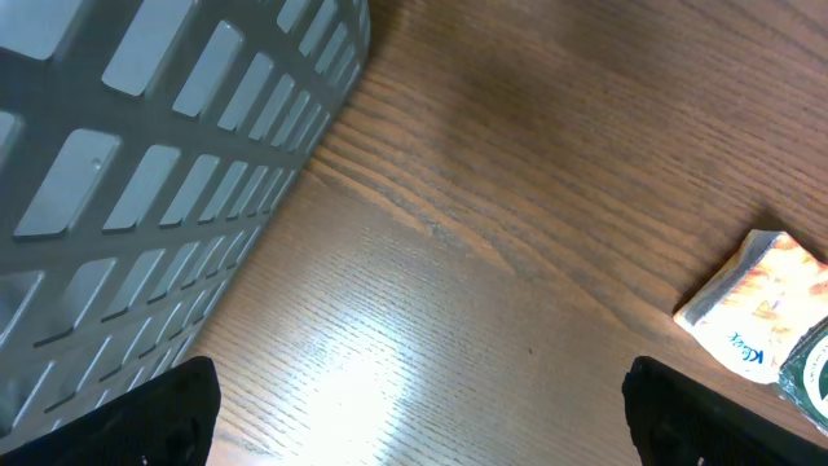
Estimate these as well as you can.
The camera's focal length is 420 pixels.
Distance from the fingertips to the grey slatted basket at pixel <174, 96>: 10.0 cm.
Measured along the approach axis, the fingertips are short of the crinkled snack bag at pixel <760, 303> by 12.0 cm.
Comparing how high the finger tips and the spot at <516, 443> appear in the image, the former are higher.
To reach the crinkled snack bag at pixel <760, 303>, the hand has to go right.
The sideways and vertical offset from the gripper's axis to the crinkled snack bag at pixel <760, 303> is 19.1 cm to the right and 6.4 cm down.
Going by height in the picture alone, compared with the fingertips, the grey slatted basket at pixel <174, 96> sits higher.
